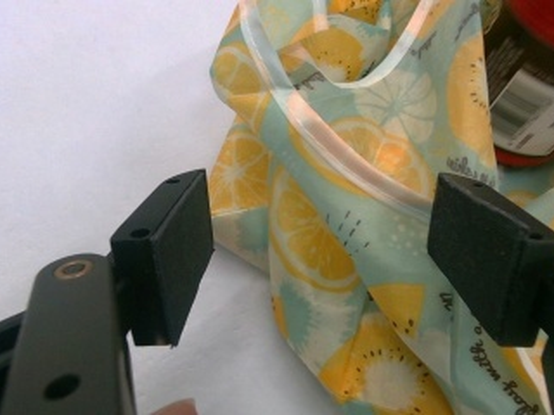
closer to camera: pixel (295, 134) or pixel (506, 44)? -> pixel (295, 134)
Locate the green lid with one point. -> not in view
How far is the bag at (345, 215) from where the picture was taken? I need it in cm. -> 10.6
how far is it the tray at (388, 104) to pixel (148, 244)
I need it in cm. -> no tray in this image
